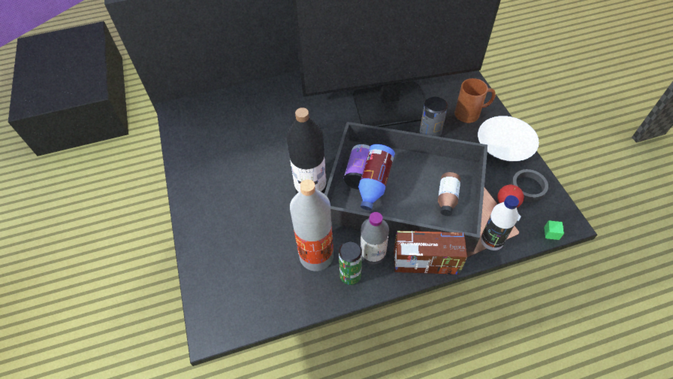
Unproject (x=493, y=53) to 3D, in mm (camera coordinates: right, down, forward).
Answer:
(873, -757, 2638)

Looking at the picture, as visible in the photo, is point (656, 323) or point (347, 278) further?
point (656, 323)

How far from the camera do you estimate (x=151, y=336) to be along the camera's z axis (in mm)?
1780

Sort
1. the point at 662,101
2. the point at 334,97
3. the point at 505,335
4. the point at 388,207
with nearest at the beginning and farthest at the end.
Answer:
the point at 388,207 → the point at 334,97 → the point at 505,335 → the point at 662,101

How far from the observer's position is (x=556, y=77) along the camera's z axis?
251.7 cm

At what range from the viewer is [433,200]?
51.21 inches

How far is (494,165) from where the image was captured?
1369 millimetres

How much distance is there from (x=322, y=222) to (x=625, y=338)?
1.38m

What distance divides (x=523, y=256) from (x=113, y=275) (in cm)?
156.5

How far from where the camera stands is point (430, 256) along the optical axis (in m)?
1.11

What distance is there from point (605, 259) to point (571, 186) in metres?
0.36

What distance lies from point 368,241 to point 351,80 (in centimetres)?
52.4

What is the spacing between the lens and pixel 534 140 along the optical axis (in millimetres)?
1385

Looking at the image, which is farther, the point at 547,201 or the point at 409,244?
the point at 547,201

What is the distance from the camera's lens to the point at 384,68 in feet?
4.52

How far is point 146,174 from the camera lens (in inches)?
87.20

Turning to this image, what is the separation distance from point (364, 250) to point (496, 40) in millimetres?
2015

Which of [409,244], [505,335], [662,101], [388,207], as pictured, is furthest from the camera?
[662,101]

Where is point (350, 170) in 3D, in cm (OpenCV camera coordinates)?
(3.7, -5.2, 128.1)

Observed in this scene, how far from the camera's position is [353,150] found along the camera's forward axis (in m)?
1.33

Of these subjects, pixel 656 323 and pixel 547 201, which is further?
pixel 656 323

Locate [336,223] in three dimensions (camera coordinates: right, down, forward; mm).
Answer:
(-1, 91, 1263)

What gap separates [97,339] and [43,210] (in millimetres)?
703
